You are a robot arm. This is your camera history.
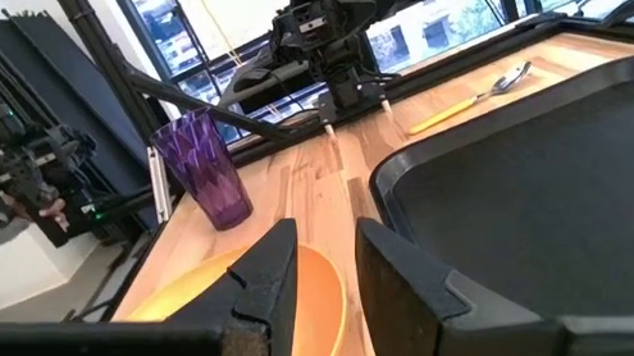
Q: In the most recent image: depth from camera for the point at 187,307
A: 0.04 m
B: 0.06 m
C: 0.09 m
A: B
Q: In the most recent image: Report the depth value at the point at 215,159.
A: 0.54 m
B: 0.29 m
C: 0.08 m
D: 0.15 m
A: A
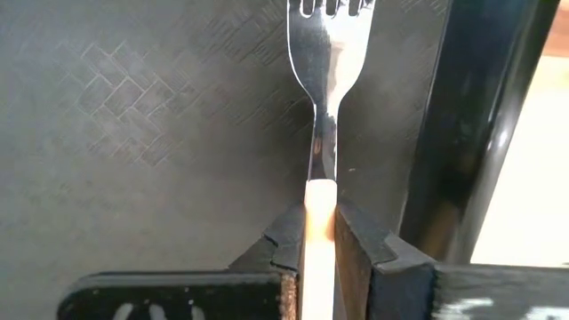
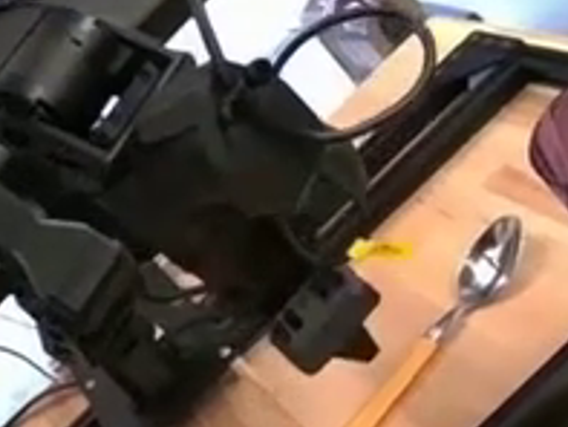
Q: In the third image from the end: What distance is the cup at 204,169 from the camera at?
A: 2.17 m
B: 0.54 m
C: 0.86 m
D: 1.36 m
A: B
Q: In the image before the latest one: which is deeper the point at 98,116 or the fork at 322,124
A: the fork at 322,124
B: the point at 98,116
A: B
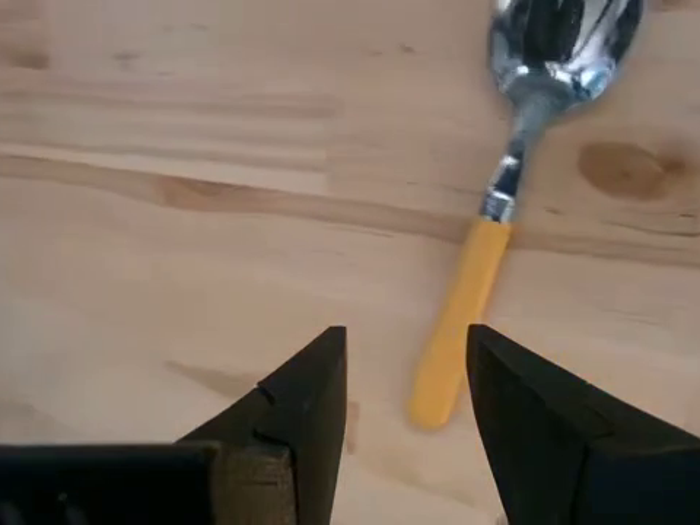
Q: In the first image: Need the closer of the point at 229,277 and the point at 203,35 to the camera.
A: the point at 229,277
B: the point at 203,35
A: A
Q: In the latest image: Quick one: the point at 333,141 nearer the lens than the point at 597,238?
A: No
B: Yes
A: A
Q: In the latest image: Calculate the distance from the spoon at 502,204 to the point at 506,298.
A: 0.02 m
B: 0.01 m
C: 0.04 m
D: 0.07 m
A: C
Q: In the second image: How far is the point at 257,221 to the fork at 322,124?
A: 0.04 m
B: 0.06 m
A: B
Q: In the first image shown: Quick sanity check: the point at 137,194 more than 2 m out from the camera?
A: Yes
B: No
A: B
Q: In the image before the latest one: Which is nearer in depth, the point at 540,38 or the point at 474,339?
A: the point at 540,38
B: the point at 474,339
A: B
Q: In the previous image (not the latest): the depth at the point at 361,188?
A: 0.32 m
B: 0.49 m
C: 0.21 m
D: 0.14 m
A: B
